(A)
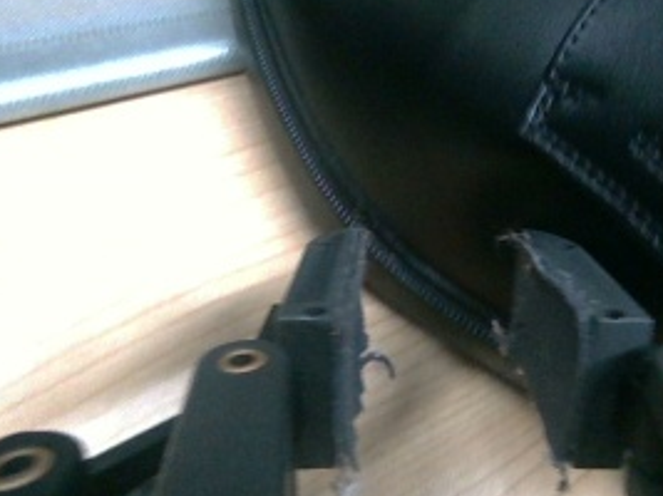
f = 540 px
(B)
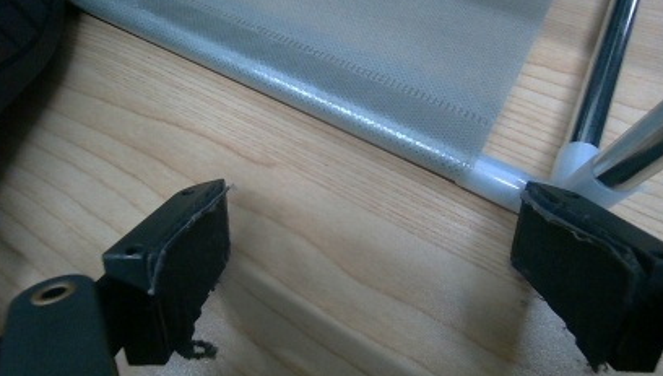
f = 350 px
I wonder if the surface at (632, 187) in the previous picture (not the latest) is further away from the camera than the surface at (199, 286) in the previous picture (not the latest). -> No
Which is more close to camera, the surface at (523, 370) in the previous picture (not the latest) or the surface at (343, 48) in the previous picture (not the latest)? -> The surface at (523, 370) in the previous picture (not the latest)
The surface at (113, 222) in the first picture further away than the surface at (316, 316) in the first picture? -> Yes
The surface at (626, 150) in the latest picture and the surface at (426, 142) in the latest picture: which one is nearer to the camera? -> The surface at (626, 150) in the latest picture
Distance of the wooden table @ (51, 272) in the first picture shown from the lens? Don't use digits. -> Thirteen centimetres
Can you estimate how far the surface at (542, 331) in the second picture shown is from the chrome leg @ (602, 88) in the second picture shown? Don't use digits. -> Eight centimetres
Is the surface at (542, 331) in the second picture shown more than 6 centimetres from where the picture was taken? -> Yes
